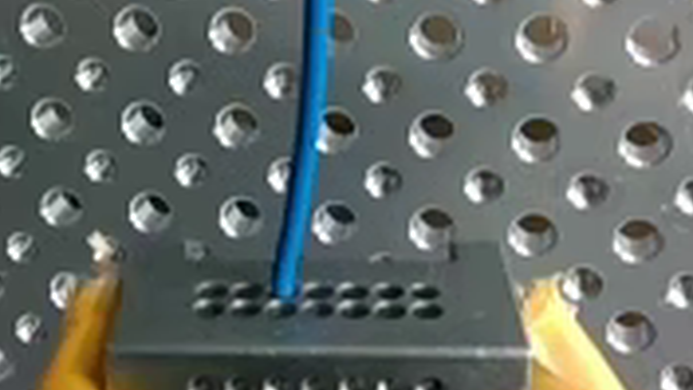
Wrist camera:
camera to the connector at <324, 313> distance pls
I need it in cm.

The distance between the lens and the connector at <324, 313> is 12.0 centimeters.

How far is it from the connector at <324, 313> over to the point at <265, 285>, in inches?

Between the connector at <324, 313> and the point at <265, 285>, the distance is 0.3 inches.

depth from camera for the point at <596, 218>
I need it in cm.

The point at <596, 218> is at a depth of 23.6 centimeters.

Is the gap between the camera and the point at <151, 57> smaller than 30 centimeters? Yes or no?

yes

